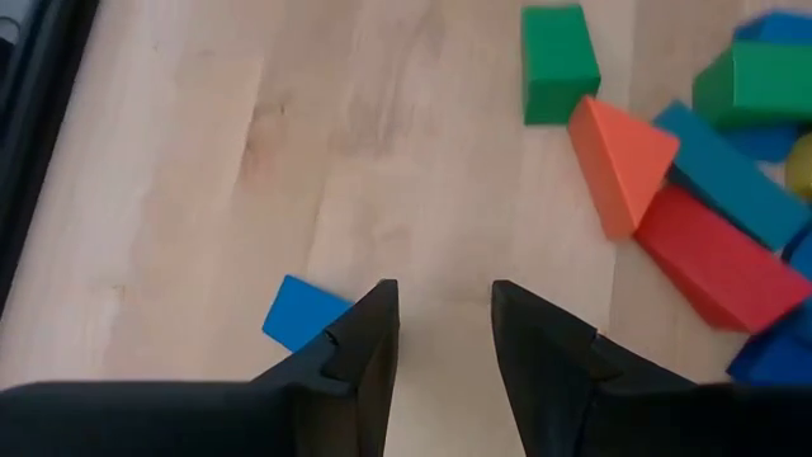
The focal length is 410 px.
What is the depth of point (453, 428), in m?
0.178
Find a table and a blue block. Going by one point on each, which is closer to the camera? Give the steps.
Table: at (190, 191), depth ~ 21.2 cm
Blue block: at (300, 311), depth ~ 18.7 cm
Depths: 18.7 < 21.2
Closer to the camera: blue block
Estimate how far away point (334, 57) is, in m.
0.216
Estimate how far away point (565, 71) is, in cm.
17.7
